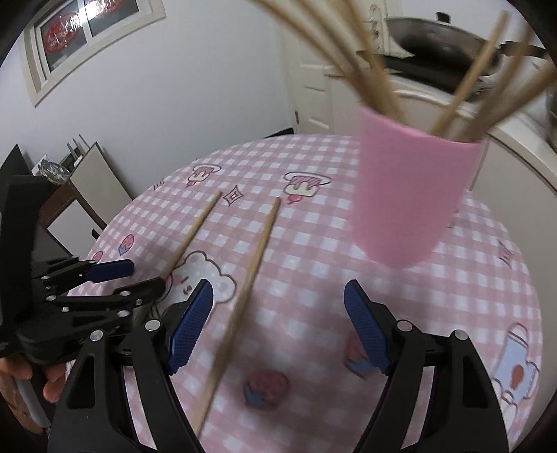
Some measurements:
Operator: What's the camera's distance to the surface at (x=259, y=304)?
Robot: 14.9 cm from the camera.
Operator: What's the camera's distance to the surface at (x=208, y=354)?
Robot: 12.9 cm from the camera.
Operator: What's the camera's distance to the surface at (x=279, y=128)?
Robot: 160.5 cm from the camera.
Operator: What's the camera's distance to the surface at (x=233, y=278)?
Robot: 16.8 cm from the camera.
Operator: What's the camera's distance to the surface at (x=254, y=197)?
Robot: 22.7 cm from the camera.
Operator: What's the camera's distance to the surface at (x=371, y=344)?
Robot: 7.5 cm from the camera.
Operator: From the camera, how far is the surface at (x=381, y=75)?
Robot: That's 7.2 cm.
